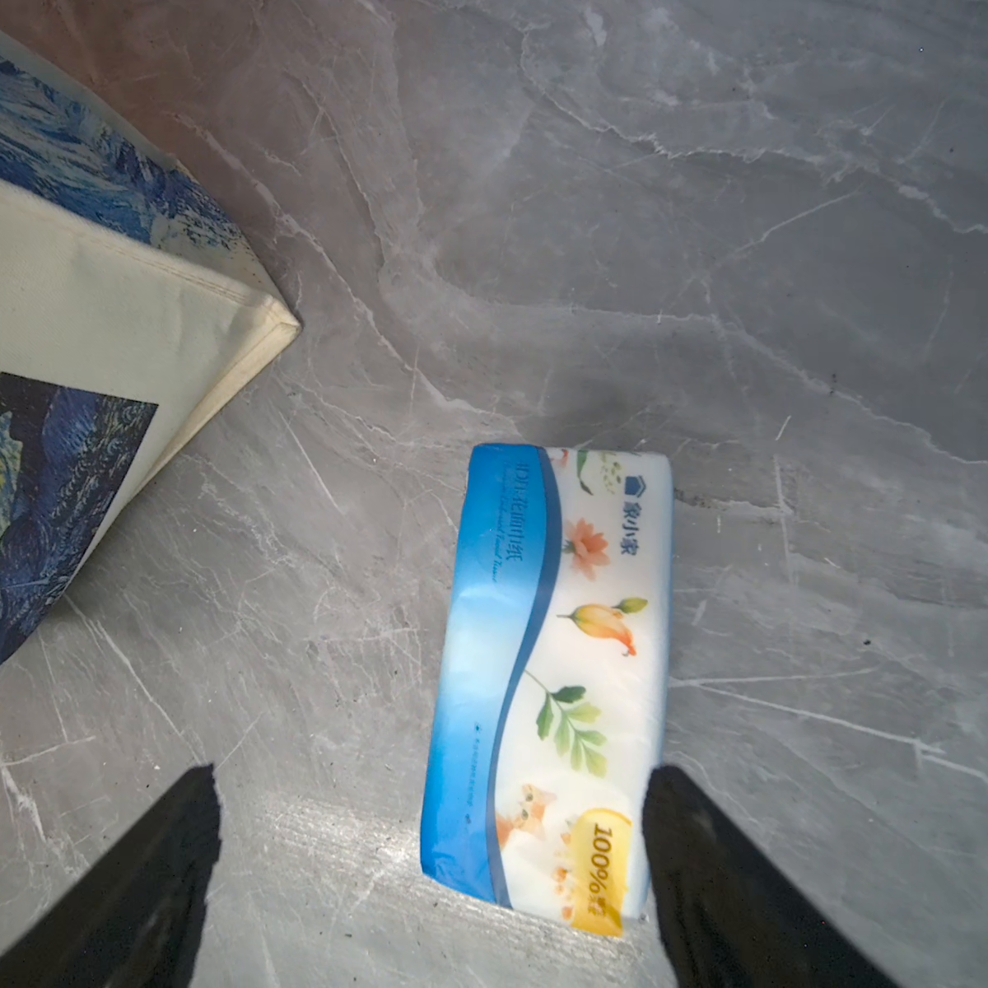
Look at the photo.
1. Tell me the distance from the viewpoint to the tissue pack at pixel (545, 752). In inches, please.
7 inches
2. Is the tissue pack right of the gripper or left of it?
right
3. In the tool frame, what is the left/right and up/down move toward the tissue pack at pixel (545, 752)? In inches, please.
right: 1 inch, down: 2 inches
